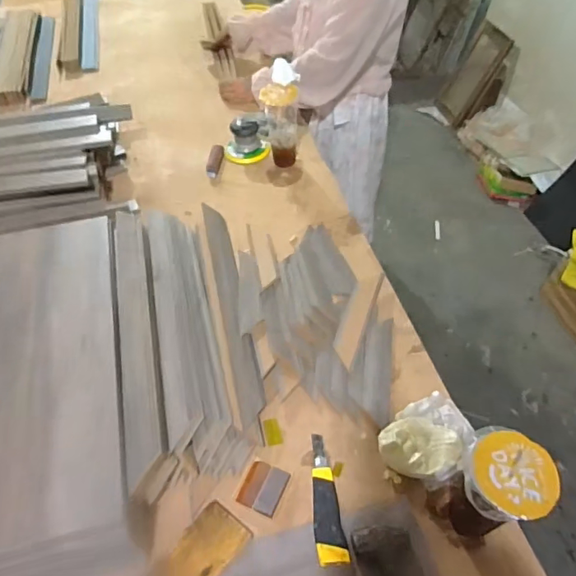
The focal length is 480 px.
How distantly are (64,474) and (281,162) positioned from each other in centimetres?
82.6

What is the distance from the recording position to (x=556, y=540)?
4.696ft

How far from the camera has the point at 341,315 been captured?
33.28 inches

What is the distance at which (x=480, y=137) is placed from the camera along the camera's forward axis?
255.4 cm

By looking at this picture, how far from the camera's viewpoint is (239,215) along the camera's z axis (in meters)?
1.059

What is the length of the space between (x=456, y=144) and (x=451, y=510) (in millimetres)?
2111

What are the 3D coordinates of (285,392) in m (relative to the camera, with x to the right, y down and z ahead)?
(-0.003, 0.170, 0.774)

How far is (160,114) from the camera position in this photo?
1.308m

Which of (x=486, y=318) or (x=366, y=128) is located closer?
(x=366, y=128)

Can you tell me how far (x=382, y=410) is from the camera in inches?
29.63

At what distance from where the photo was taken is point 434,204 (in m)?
2.382

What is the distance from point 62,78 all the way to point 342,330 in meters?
1.217

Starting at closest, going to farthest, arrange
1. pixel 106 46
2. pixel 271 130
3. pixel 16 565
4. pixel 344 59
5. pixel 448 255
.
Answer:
pixel 16 565, pixel 271 130, pixel 344 59, pixel 106 46, pixel 448 255

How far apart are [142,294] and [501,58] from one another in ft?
7.910

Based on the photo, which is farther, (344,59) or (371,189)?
(371,189)

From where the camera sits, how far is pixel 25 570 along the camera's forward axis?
0.555 metres

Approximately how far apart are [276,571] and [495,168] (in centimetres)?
224.8

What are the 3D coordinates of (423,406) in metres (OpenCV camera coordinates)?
(0.203, 0.178, 0.718)

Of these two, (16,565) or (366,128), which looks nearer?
(16,565)

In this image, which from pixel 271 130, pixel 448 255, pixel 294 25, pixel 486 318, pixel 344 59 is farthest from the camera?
pixel 448 255

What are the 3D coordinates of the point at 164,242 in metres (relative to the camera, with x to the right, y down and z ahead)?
(-0.234, -0.087, 0.912)

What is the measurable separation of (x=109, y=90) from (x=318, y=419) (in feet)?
3.901

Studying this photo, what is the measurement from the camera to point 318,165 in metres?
1.150
